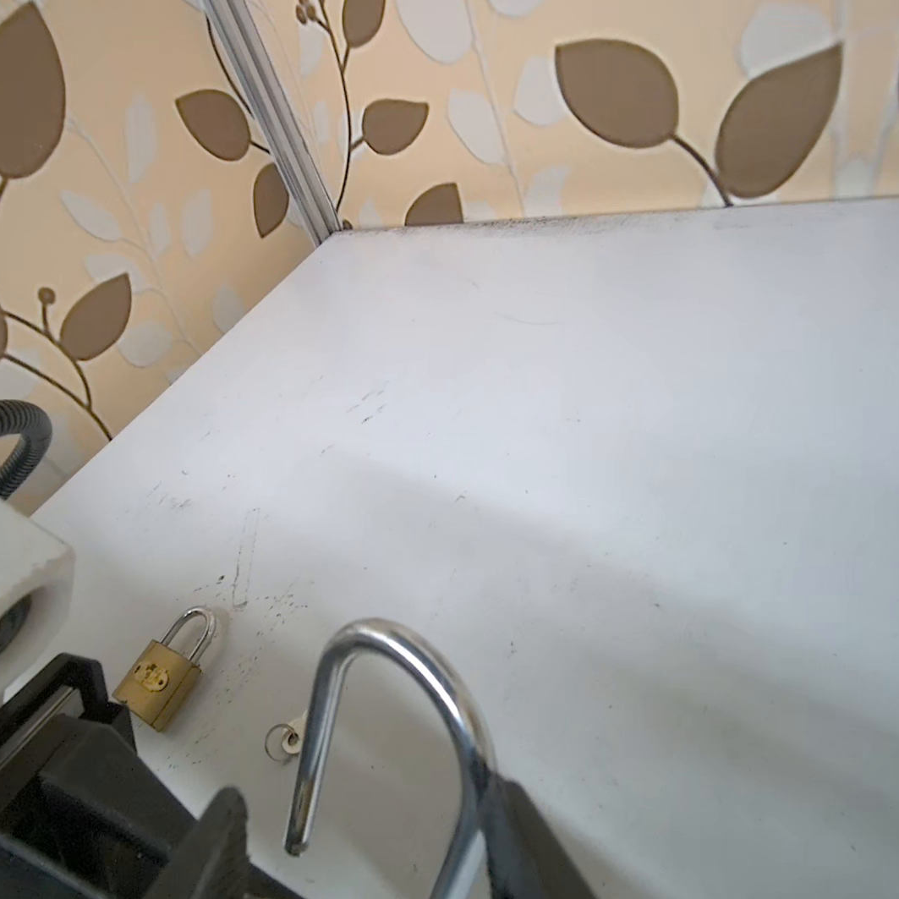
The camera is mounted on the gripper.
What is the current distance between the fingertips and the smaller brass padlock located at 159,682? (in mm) 283
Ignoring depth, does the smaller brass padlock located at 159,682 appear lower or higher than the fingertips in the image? higher
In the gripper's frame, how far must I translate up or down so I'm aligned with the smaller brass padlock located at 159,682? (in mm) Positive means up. -162
